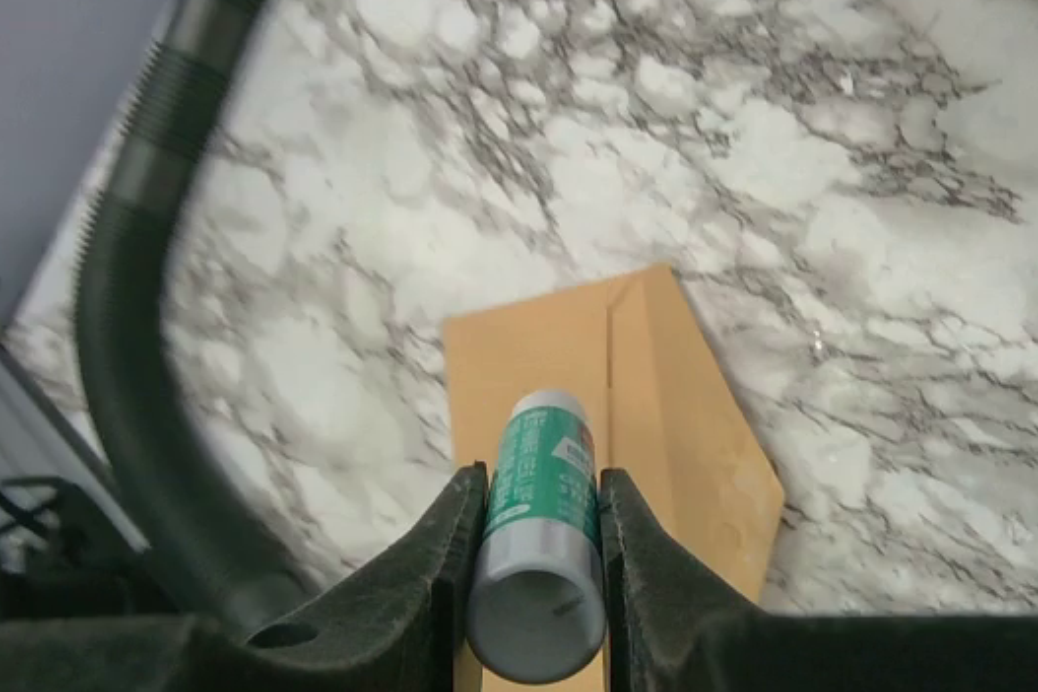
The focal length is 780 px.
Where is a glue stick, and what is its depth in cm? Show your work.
Pixel: (534, 602)
Opposite edges: (485, 537), (597, 537)
Size in the image = 597 - 485 = 112 px
Physical size ≈ 1.7 cm
Depth = focal length * physical size / size in the image = 780 * 1.7 / 112 = 11.8 cm
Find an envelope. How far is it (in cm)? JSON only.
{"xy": [619, 342], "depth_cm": 35.9}
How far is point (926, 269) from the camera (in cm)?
30.7
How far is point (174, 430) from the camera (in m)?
0.455
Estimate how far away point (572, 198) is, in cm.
38.0
